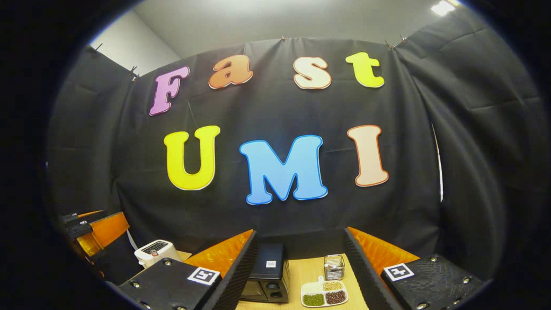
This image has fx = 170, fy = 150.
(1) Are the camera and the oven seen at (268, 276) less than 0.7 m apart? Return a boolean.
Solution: true
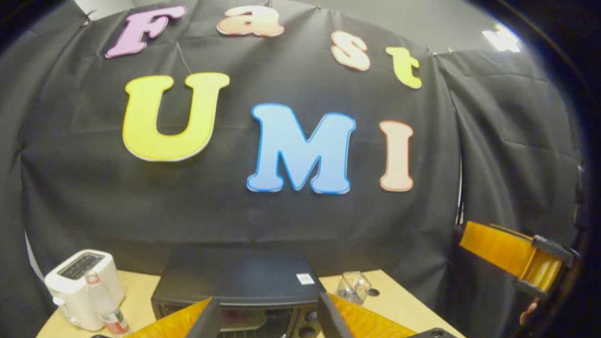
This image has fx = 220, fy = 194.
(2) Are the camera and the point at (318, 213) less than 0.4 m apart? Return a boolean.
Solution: false
